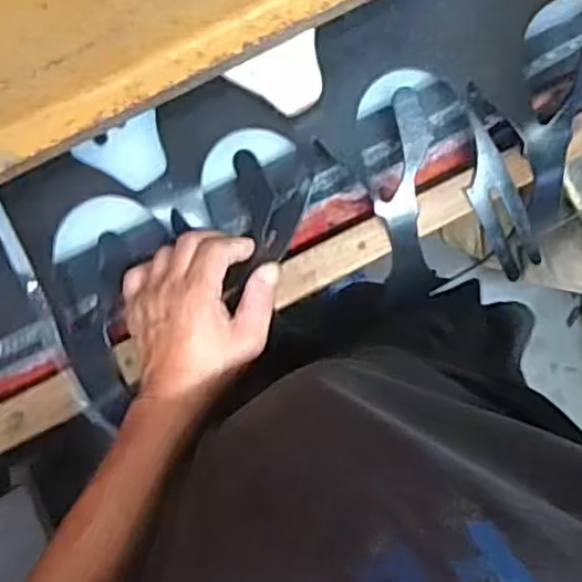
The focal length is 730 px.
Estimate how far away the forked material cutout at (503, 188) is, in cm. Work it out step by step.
Opposite edges: (468, 96), (535, 263)
Actual size: about 14.8 cm
Apparent size = sqrt((535 - 468)^2 + (263 - 96)^2) = 180 px
Depth = focal length * actual size / apparent size = 730 * 14.8 / 180 = 60.0 cm
